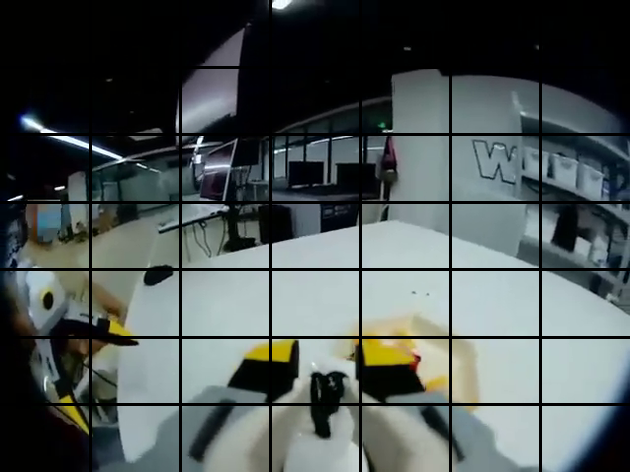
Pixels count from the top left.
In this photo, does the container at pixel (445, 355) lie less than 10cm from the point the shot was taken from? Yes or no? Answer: no
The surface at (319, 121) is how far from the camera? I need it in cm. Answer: 380
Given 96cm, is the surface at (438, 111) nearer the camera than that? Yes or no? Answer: no
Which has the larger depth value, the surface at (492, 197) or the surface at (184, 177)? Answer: surface at (184, 177)
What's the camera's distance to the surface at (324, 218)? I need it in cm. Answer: 222
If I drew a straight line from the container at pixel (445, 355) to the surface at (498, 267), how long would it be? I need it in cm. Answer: 52
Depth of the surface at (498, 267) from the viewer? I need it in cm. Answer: 52
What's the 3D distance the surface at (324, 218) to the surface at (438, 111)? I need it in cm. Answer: 190
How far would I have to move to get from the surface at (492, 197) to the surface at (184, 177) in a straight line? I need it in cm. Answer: 633
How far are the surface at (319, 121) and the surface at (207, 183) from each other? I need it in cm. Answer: 390
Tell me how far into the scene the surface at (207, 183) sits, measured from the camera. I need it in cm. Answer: 75
